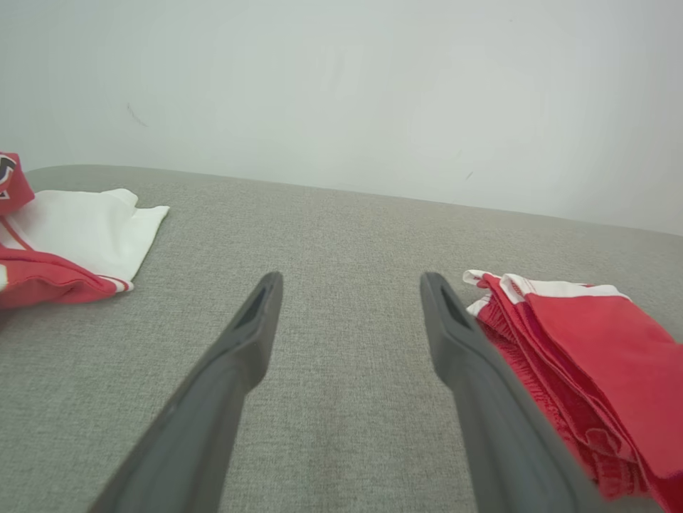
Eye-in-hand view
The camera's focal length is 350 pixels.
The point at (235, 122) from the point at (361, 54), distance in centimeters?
22.0
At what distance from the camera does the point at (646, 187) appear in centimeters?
65.4
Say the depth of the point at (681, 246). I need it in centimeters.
48.0
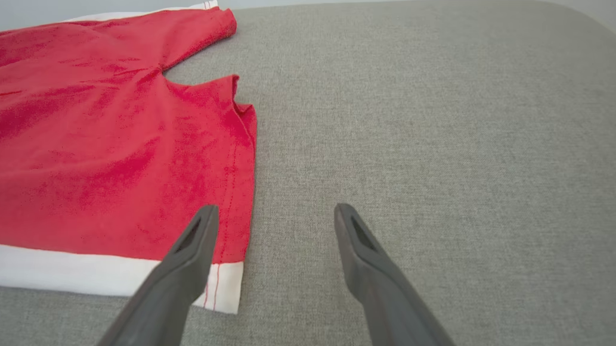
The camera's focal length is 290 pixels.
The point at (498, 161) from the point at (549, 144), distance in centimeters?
4.2
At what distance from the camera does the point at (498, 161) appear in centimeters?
18.4
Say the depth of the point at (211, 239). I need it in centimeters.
9.4
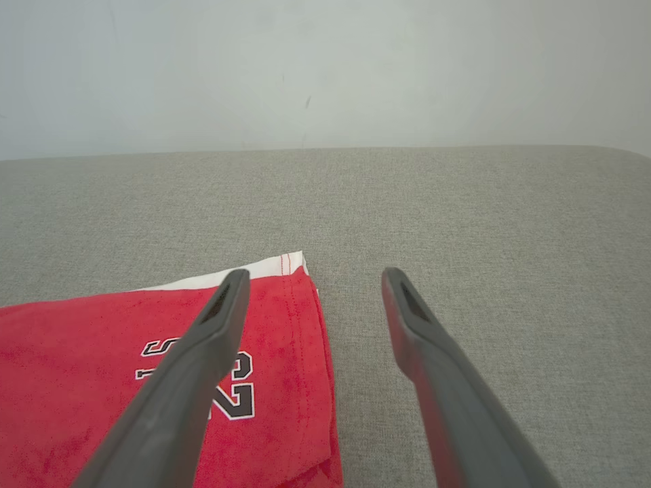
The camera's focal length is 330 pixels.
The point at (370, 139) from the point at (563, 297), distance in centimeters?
38.0
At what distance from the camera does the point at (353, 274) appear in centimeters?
23.3
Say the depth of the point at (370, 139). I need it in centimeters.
52.6
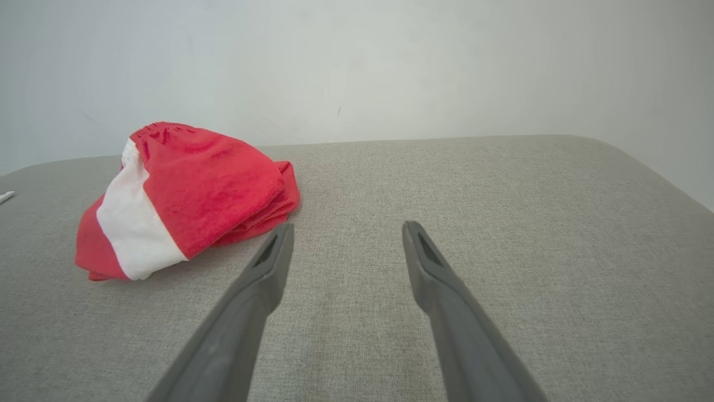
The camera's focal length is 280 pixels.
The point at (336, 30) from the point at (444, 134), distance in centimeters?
27.6
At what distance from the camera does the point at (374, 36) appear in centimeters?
45.8
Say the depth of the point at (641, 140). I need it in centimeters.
52.8
